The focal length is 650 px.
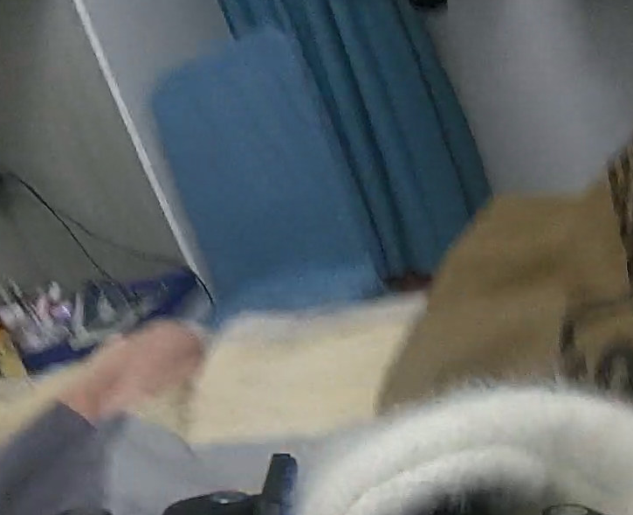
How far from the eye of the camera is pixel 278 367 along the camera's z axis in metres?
0.664

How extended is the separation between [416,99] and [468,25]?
359 millimetres

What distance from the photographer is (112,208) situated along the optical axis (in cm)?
164.0

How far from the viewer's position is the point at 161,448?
578mm

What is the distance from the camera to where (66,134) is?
1.594 meters

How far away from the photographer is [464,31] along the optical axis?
227.5 cm

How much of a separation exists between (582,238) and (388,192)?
1.789 metres

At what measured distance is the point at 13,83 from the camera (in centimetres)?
157.8

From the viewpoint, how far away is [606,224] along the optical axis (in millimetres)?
436

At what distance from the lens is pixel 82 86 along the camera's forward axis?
1.528m

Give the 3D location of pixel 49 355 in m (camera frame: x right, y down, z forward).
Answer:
(-0.577, 0.202, 1.303)

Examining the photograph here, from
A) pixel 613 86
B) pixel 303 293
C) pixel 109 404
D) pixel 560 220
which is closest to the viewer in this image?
pixel 560 220

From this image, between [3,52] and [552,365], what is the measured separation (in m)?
1.693

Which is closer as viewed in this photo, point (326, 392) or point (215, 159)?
point (326, 392)

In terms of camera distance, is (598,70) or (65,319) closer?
(65,319)

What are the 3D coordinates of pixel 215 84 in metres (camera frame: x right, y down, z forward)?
(-0.236, -0.409, 1.478)

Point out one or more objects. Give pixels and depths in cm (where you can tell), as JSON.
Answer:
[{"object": "white fleece garment", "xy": [484, 448]}, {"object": "blue curtain", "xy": [309, 37]}, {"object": "grey cabinet", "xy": [3, 63], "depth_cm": 156.1}]

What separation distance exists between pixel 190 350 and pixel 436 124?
174.5 cm
